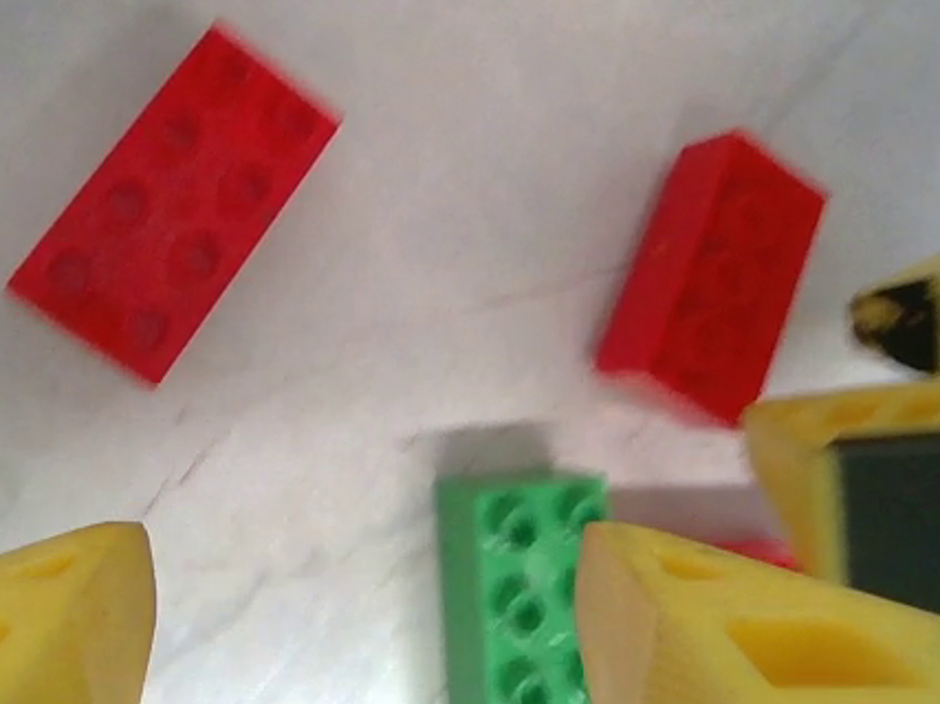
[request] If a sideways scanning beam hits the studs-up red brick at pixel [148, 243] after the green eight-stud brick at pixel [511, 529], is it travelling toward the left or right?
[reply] left
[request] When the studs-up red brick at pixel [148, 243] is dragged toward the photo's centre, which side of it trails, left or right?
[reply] left
